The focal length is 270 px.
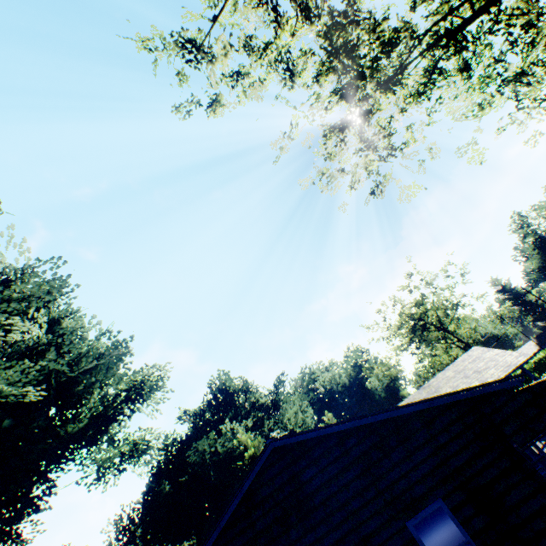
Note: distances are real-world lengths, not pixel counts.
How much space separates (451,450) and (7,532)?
96.9 ft

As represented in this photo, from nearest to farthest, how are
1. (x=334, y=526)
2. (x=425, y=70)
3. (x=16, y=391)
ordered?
(x=334, y=526)
(x=425, y=70)
(x=16, y=391)

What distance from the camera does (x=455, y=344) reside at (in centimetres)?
6962

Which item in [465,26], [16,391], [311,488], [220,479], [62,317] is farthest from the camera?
[220,479]

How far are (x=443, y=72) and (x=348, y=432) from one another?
57.2 ft

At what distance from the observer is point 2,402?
781 inches

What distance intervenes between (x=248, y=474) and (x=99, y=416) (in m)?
26.5

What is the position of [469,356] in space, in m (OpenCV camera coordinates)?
(13.70, 5.79, 19.02)

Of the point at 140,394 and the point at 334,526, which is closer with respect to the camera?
the point at 334,526

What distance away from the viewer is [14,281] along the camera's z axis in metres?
22.2

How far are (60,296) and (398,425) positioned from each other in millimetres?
32021

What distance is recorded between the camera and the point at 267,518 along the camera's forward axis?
7.73 metres

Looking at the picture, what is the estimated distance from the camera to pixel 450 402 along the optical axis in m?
6.81

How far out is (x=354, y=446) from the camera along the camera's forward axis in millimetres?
7641

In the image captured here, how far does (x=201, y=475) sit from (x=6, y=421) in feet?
85.2

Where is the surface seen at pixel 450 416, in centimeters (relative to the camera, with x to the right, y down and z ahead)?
(459, 373, 707)

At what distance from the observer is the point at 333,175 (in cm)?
1669

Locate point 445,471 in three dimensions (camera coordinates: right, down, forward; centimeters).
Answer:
(420, 483, 664)

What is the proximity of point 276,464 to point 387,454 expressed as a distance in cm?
325

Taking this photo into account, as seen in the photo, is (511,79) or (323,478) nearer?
(323,478)

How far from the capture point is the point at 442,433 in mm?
6984

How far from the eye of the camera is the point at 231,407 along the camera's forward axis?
1986 inches

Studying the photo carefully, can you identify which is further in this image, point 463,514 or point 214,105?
point 214,105
